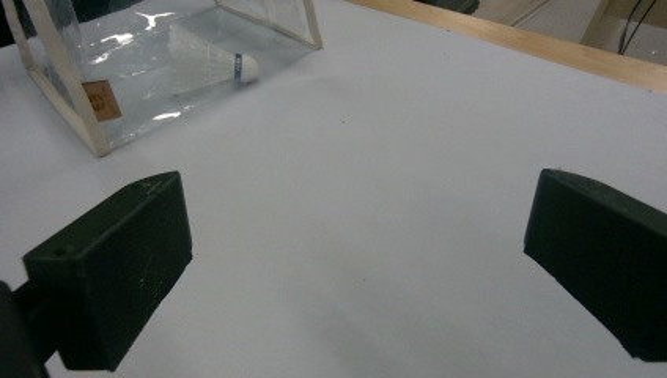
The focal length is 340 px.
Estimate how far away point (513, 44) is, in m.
0.41
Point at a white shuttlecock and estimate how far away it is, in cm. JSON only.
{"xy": [206, 66], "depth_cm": 32.2}
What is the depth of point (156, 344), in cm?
18.1
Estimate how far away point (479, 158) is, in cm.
25.7
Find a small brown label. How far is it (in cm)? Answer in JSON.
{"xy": [98, 88], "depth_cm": 25.7}
